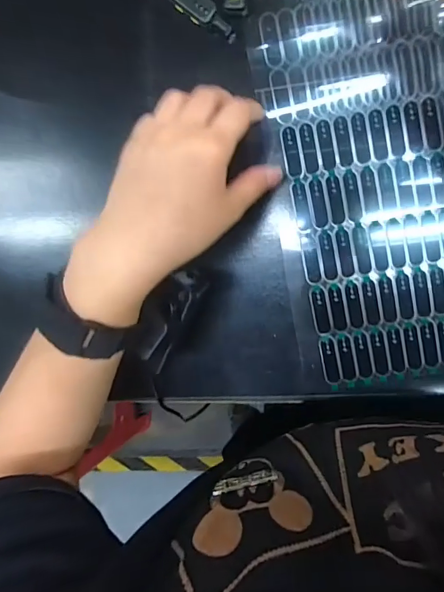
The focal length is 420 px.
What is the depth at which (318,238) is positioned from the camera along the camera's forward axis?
314 mm

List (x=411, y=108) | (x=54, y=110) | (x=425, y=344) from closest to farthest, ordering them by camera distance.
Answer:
(x=411, y=108), (x=425, y=344), (x=54, y=110)

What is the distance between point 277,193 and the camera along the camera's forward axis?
1.031 feet

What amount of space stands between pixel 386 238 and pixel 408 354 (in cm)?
9.4

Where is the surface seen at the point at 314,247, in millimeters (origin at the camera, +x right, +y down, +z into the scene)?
(74, -39, 315)

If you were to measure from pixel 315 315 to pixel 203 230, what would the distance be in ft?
0.44

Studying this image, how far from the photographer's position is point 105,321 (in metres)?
0.24

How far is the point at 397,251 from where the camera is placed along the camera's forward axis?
30.1cm

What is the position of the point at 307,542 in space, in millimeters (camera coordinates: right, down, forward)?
(43, 117, 203)

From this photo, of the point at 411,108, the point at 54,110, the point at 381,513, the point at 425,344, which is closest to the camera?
the point at 381,513

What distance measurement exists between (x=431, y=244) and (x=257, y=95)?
17.3cm

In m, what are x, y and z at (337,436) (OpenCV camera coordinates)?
(0.074, 0.086, 0.256)

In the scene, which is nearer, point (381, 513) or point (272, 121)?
point (381, 513)

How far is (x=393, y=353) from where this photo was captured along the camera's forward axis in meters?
0.32

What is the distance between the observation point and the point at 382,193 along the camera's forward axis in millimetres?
296

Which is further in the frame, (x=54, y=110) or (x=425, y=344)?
(x=54, y=110)

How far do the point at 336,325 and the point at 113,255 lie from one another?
182 millimetres

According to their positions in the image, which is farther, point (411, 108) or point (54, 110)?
point (54, 110)

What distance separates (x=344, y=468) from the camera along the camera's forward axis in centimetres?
24.0

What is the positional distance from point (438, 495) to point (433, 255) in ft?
0.56

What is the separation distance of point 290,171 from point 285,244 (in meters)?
0.06

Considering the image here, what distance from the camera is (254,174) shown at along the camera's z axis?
0.26m

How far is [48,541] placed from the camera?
0.23 m
